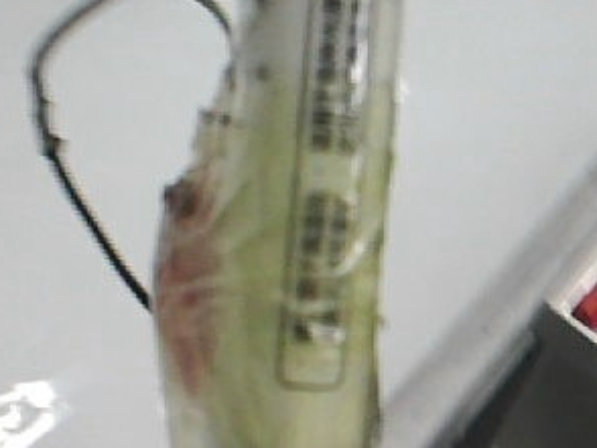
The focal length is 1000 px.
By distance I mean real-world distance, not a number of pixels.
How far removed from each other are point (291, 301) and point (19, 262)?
0.164m

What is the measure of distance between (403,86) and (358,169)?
0.253 metres

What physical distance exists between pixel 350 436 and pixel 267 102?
0.028m

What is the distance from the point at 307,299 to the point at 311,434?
0.036 ft

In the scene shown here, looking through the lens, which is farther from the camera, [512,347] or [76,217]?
[512,347]

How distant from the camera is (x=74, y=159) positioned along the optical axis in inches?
9.63

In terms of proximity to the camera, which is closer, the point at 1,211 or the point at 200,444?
the point at 200,444

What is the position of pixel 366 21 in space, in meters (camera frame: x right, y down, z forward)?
(0.005, -0.016, 0.080)

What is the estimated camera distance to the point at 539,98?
1.236 ft

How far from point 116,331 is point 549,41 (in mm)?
224

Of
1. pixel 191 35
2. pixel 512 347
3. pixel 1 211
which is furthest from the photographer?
pixel 512 347

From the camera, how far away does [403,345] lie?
30.4 centimetres

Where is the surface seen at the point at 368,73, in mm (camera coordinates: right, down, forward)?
(6, -12, 80)

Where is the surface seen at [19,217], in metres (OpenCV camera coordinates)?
(-0.065, -0.001, 0.233)

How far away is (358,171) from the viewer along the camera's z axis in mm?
80

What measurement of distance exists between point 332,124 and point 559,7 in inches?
13.48

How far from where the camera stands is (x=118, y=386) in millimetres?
240

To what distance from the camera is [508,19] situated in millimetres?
374

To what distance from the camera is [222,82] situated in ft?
0.289

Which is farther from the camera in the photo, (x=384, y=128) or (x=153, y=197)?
(x=153, y=197)

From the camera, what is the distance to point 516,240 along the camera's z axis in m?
0.352

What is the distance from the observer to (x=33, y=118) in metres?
0.240

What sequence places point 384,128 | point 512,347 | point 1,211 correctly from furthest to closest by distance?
1. point 512,347
2. point 1,211
3. point 384,128
